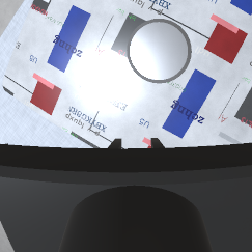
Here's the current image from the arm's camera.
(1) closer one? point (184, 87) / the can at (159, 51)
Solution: Should be the can at (159, 51).
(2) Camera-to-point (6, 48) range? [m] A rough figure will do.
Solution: That's 0.40 m.
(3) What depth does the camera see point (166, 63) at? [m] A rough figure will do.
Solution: It's 0.24 m away.
